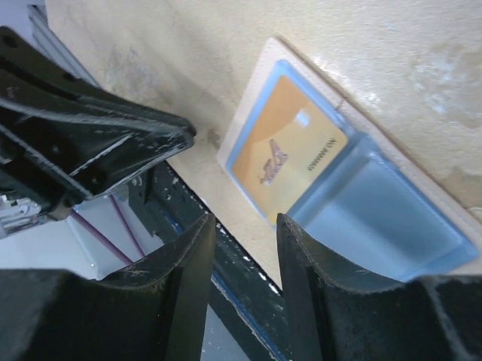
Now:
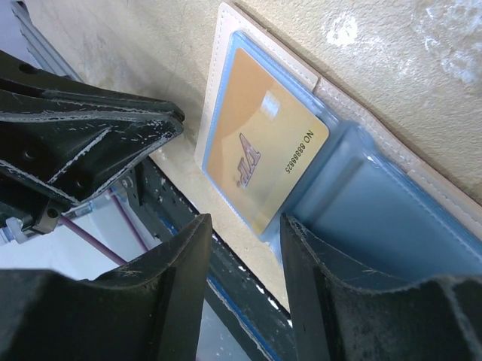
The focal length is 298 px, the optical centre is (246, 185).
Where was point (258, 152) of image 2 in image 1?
[286, 154]
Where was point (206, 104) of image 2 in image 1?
[238, 115]
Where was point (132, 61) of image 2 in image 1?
[165, 73]
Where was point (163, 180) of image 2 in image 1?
[175, 179]
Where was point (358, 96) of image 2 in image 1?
[367, 117]
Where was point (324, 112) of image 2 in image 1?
[345, 125]
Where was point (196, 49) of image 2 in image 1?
[236, 70]
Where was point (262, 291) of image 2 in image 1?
[264, 278]
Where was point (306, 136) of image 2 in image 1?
[329, 143]
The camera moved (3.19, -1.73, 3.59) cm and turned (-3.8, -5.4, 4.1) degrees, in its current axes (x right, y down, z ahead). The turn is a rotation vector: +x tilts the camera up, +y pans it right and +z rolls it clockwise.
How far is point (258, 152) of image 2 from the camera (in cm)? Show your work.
Match in image 1: (286, 154)
Lens distortion: small
Corrected for the turn = (286, 154) rotated by (3.8, 5.4, -4.1) degrees = (312, 129)
Shift in x = 312 - 258 = 54 px
Pixels from centre = 312 - 246 = 66 px
Depth = (focal length · move right - pixels from centre · move ahead) / shift = (298 · 3.19 - 66 · 3.59) / 54 = (950.62 - 236.94) / 54 = 713.68 / 54 = 13.2 cm
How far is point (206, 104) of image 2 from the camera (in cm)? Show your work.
Match in image 1: (238, 115)
Lens distortion: small
Corrected for the turn = (238, 115) rotated by (3.8, 5.4, -4.1) degrees = (260, 93)
Shift in x = 260 - 206 = 54 px
Pixels from centre = 260 - 246 = 14 px
Depth = (focal length · move right - pixels from centre · move ahead) / shift = (298 · 3.19 - 14 · 3.59) / 54 = (950.62 - 50.26) / 54 = 900.36 / 54 = 16.7 cm
